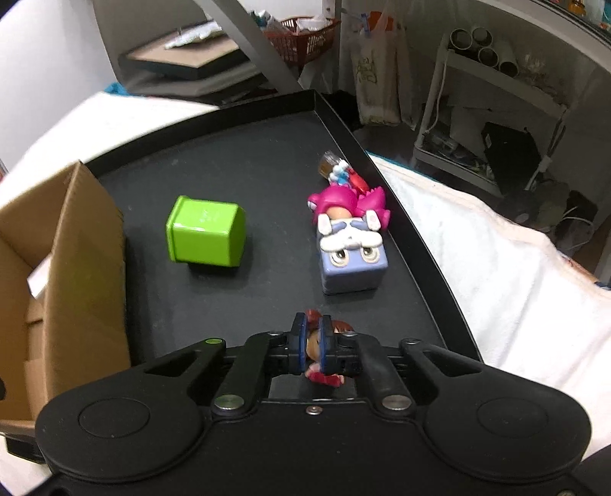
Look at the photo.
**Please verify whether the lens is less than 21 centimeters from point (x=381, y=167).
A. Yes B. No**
B

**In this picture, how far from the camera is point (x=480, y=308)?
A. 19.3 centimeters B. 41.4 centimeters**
A

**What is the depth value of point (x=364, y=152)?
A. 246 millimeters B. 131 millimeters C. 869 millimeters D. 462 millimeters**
A

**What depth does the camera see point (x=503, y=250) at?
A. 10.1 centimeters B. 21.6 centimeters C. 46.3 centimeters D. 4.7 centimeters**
B

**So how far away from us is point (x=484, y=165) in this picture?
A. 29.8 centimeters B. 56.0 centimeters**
B

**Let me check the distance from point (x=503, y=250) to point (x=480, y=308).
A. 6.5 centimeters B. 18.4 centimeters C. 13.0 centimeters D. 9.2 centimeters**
A

